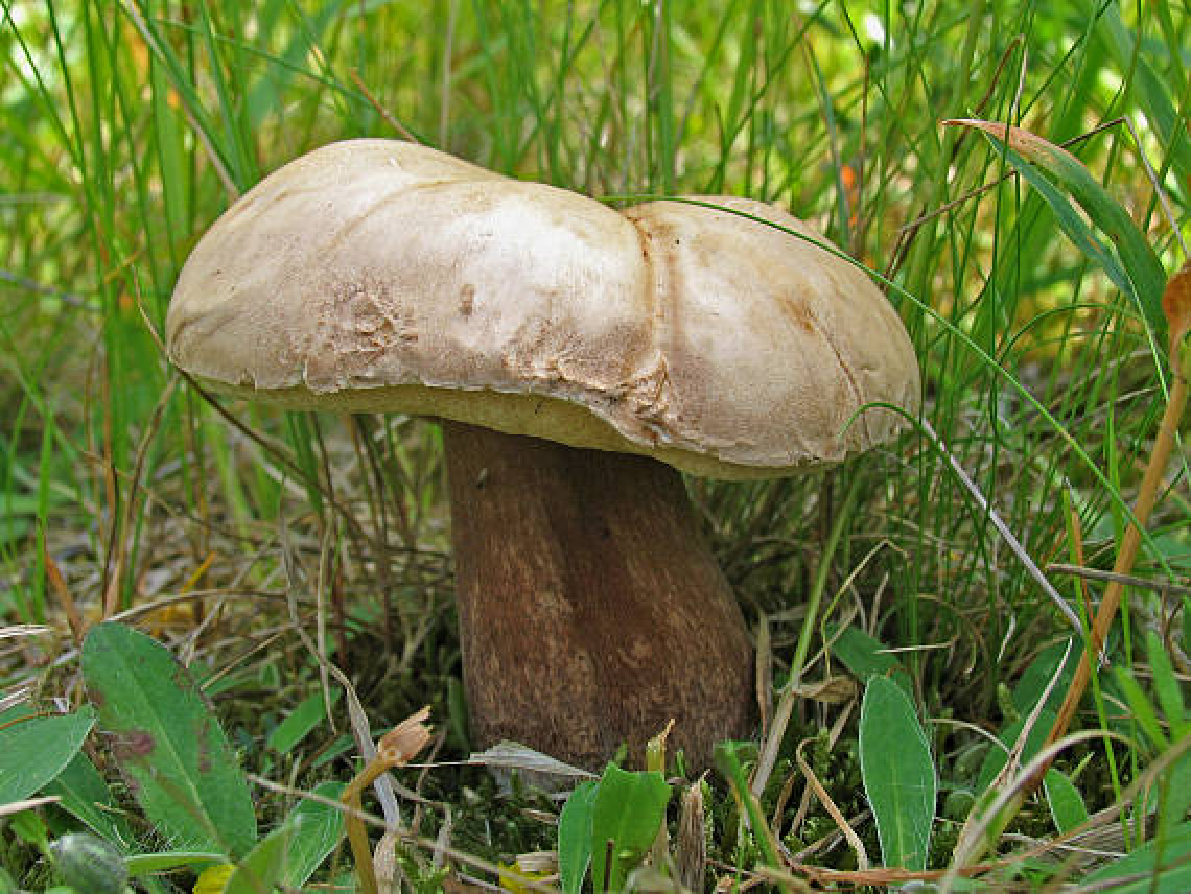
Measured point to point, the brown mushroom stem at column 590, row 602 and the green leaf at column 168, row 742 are 7.5 cm apart.
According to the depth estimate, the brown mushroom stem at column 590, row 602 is 25.6 cm from the camera.
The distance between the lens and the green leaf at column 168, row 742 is 22.5 cm.
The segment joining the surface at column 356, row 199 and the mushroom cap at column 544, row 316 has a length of 3.8 cm.
